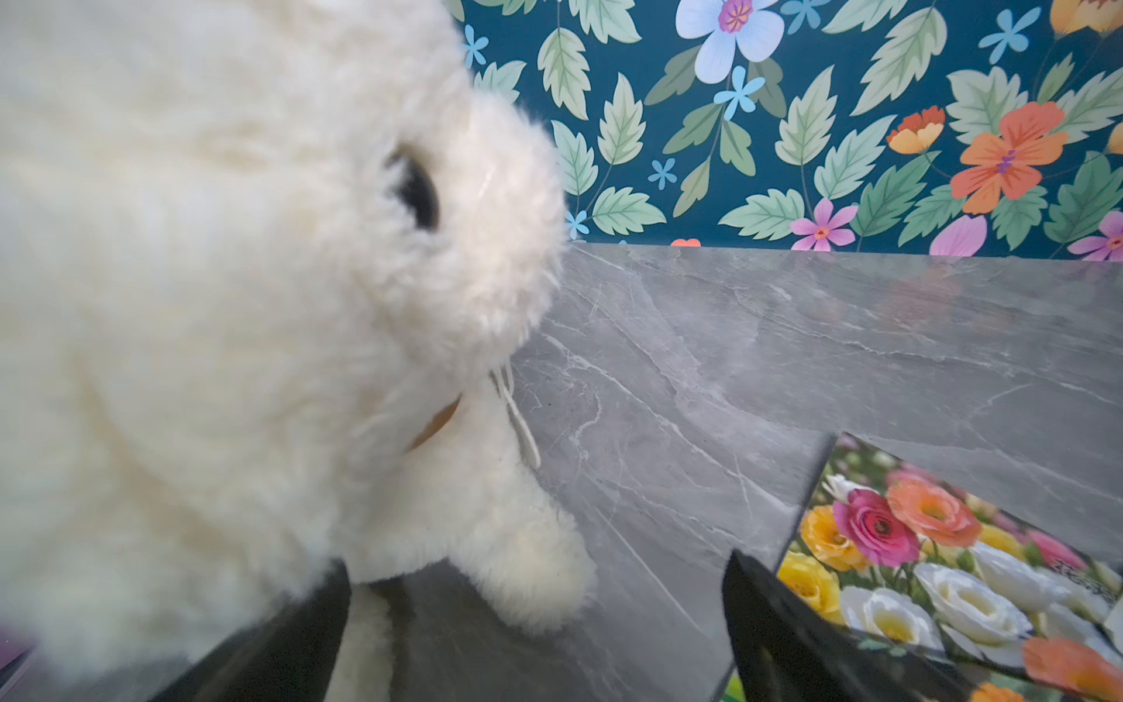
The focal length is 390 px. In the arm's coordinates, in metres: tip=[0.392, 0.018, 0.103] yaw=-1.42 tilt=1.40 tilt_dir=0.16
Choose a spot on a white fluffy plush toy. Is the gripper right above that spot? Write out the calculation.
White fluffy plush toy: pixel (282, 235)
Where the gripper would land: (553, 698)
Offset right in the image ≈ -0.037 m
Offset up in the image ≈ 0.012 m
Image right, in the arm's axes = (cos(yaw), sin(yaw)) = (cos(-1.42), sin(-1.42)) = (0.150, -0.989)
Image up, in the arm's axes = (-sin(yaw), cos(yaw)) = (0.989, 0.150)
Move = offset right * image right + offset up * image up = -0.037 * (0.150, -0.989) + 0.012 * (0.989, 0.150) = (0.006, 0.038) m
Goal = tip + move = (0.392, 0.018) + (0.006, 0.038) = (0.398, 0.056) m
Distance to move = sqrt(0.006^2 + 0.038^2) = 0.038 m
Lined up (within 0.02 m)? 0.038 >= 0.02, so no
